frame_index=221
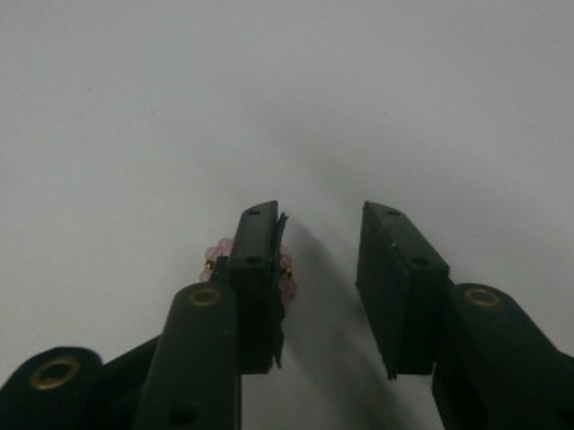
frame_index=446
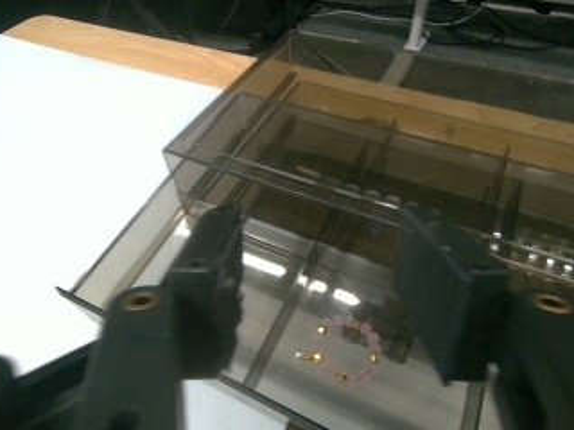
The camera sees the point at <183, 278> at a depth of 7.2 cm.
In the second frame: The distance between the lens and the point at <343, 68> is 25.5 cm.
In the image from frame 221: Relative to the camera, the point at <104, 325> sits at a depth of 11.0 cm.
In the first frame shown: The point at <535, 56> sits 15.1 cm from the camera.
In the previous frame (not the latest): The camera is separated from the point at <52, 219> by 12.6 cm.
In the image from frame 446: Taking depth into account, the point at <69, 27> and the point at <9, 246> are 40.4 cm apart.
